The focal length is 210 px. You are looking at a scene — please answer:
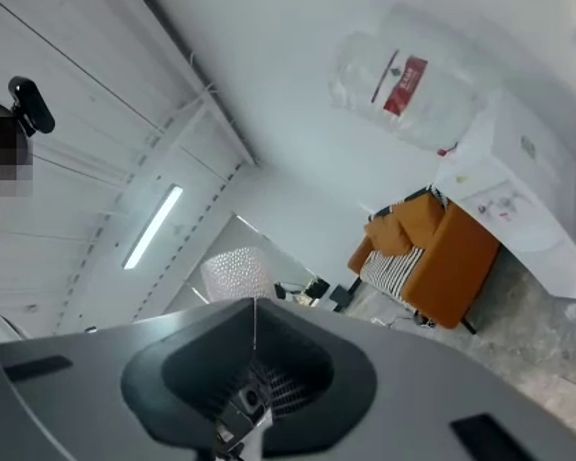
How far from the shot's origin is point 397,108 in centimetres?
51.8

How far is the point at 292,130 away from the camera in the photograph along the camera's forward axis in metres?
1.801

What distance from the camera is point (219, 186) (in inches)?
133.55

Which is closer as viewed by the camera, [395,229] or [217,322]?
[217,322]

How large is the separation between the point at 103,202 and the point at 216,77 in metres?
1.716

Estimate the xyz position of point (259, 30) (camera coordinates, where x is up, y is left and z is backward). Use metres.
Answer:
(1.061, 0.120, -0.804)

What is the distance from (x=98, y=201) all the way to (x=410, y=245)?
9.323 feet

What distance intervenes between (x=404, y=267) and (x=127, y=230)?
2854 millimetres

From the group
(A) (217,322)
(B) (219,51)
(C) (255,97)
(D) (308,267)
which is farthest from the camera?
(D) (308,267)

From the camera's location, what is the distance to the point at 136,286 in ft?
9.538

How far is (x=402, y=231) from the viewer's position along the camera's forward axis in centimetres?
159.5

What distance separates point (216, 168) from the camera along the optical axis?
3018mm

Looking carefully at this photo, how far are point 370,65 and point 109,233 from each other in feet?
8.781

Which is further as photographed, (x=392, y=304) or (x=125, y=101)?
(x=392, y=304)

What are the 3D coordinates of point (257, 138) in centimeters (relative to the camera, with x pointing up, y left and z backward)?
(122.1, 38.6, -257.0)

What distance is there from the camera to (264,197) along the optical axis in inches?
135.69

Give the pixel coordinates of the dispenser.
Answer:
(523, 193)

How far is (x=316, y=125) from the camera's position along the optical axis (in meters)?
1.483
